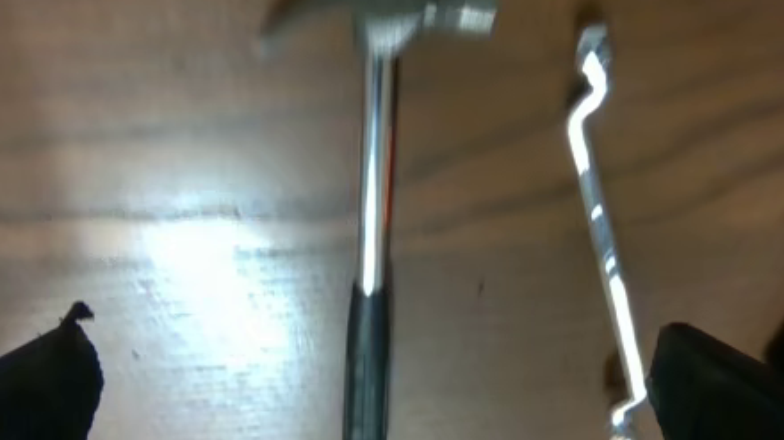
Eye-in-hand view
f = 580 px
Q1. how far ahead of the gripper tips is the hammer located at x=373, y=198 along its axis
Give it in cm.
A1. approximately 9.7cm

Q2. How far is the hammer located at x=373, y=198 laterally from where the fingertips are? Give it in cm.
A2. right: 0.1cm

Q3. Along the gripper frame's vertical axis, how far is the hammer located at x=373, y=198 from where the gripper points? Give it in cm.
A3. down: 2.0cm

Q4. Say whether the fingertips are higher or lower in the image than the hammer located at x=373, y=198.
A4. lower

